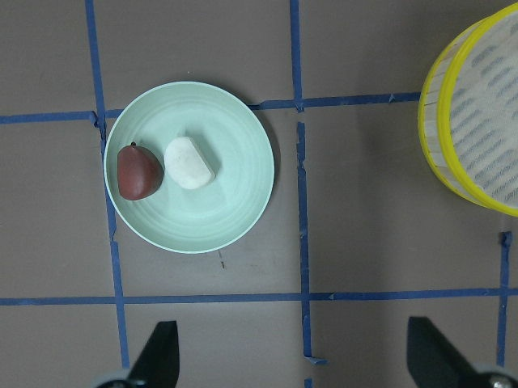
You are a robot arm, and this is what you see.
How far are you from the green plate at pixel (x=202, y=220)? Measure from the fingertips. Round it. Approx. 0.32 m
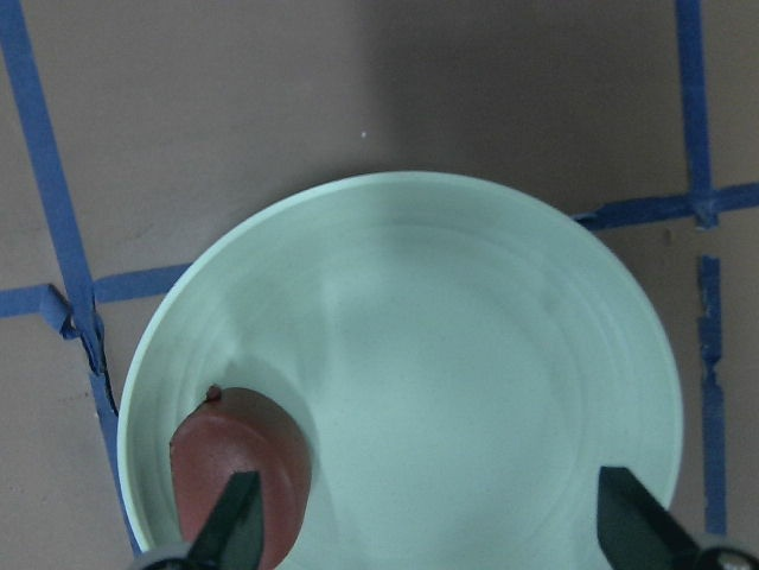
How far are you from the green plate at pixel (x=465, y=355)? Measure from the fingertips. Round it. Approx. 0.06 m
